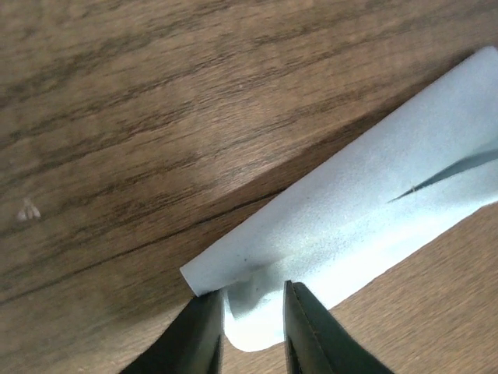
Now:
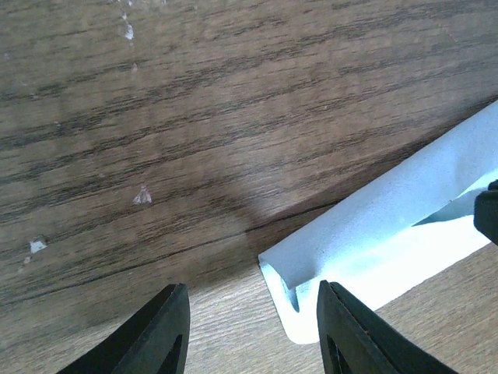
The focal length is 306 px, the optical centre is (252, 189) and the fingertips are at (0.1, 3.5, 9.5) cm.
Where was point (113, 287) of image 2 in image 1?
[11, 316]
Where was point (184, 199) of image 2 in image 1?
[81, 210]
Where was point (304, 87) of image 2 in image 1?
[210, 66]
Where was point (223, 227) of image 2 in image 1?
[135, 235]
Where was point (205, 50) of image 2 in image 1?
[75, 31]
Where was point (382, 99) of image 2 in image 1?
[311, 71]
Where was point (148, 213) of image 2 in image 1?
[38, 230]
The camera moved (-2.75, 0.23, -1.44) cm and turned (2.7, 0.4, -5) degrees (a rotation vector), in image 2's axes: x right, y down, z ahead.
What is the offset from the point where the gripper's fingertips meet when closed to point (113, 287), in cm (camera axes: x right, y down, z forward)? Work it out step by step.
Match in image 1: (11, 316)
Lens distortion: small
With the camera's turn undone = (11, 316) rotated by (-2.7, -0.4, 5) degrees = (-8, 312)
Disparity in x = -8 - 113 = -121 px
Pixels from centre = -8 - 252 = -260 px
Depth = (focal length × move right - pixels from centre × move ahead) / disparity = (306 × (-2.75) - (-260) × (-1.44)) / (-121) = (-841.5 - 374.4) / (-121) = -1215.9 / (-121) = 10.0 cm
Right of the camera = (x - centre x) × depth / focal length = (113 - 252) × 10.0 / 306 = -4.5 cm
Down from the camera = (y - centre y) × depth / focal length = (287 - 189) × 10.0 / 306 = 3.2 cm
From the fingertips = (right, down, depth) - fingertips = (-4.5, 3.2, 10.0) - (0.1, 3.5, 9.5) = (-4.6, -0.3, 0.5) cm
If I closed now, would that point be between the fingertips? maybe
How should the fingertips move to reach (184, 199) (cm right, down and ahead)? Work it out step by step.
Match in image 1: (81, 210)
Lens distortion: small
With the camera's turn undone = (81, 210) rotated by (-2.7, -0.4, 5) degrees = (76, 209)
Disparity in x = 76 - 184 = -108 px
Pixels from centre = 76 - 252 = -176 px
Depth = (focal length × move right - pixels from centre × move ahead) / disparity = (306 × (-2.75) - (-176) × (-1.44)) / (-108) = (-841.5 - 253.44) / (-108) = -1094.94 / (-108) = 10.1 cm
Right of the camera = (x - centre x) × depth / focal length = (184 - 252) × 10.1 / 306 = -2.2 cm
Down from the camera = (y - centre y) × depth / focal length = (199 - 189) × 10.1 / 306 = 0.3 cm
From the fingertips = (right, down, depth) - fingertips = (-2.2, 0.3, 10.1) - (0.1, 3.5, 9.5) = (-2.3, -3.2, 0.6) cm
If I closed now, would that point be between the fingertips? no
